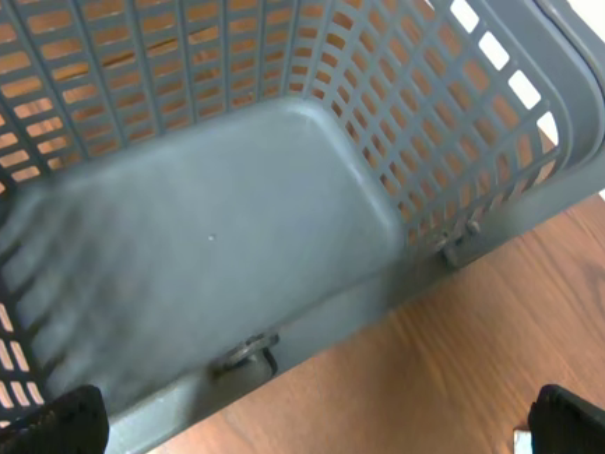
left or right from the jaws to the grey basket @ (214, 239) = Left.
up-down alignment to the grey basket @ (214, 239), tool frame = 0.113 metres down.
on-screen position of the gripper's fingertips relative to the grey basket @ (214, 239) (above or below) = Below.
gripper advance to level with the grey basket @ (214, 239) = 0.336 metres.
